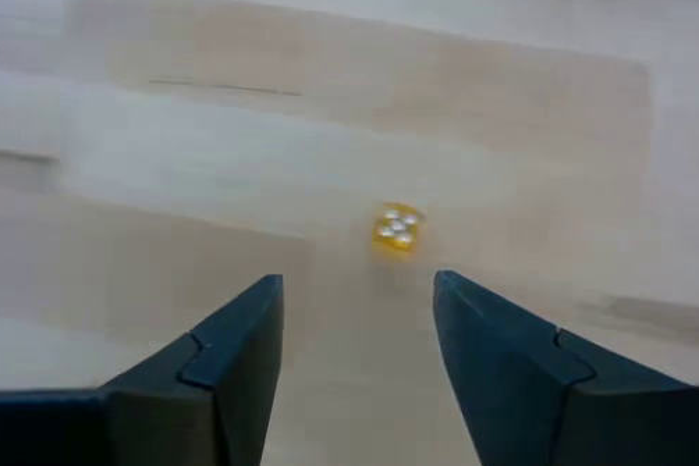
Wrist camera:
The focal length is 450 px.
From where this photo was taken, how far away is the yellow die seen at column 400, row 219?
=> approximately 15.5 centimetres
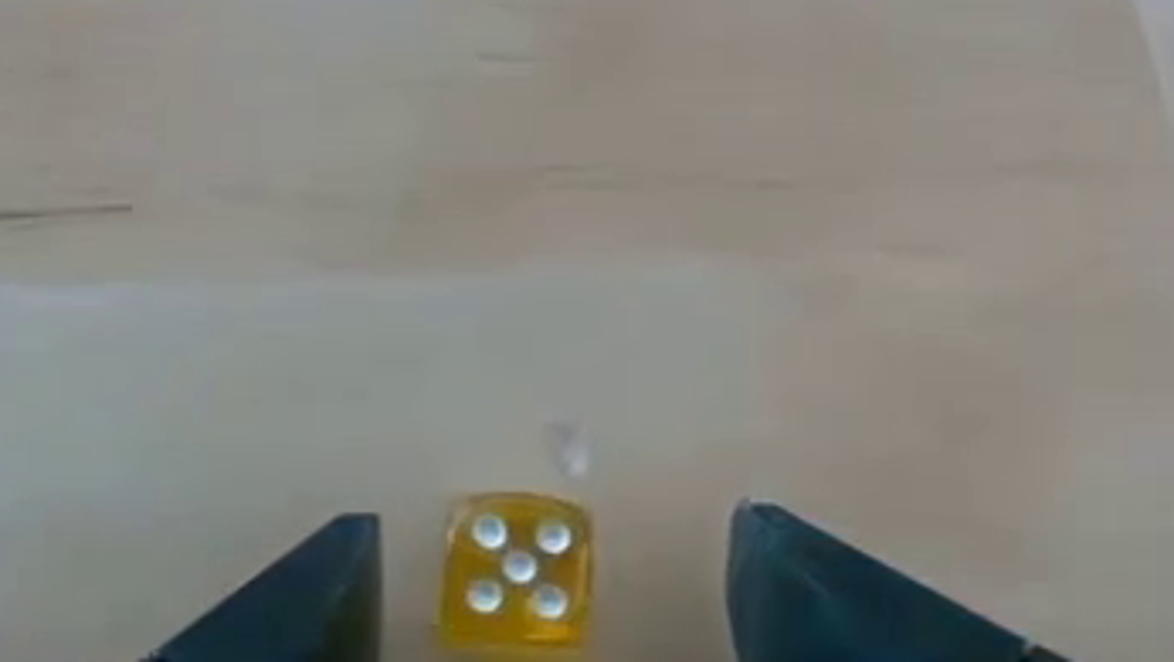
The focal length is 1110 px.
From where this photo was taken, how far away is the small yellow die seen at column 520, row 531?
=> approximately 11.1 centimetres
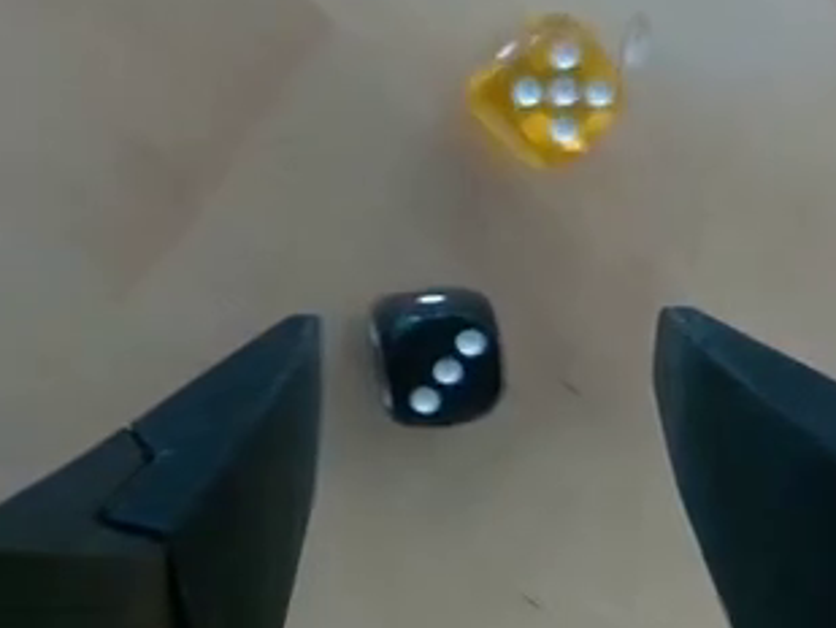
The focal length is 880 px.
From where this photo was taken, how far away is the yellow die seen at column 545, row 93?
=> approximately 10.1 centimetres
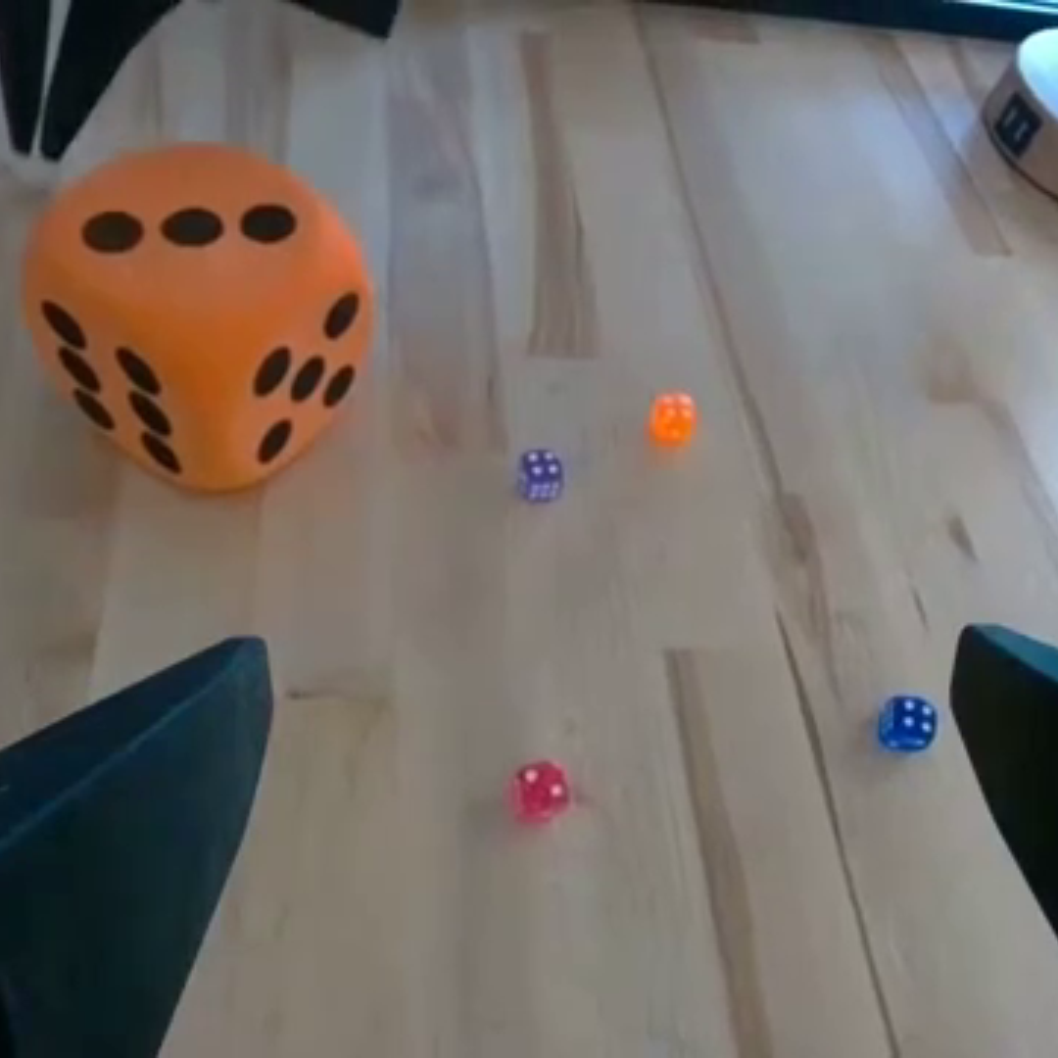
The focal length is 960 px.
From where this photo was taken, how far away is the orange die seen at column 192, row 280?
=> approximately 27.0 centimetres
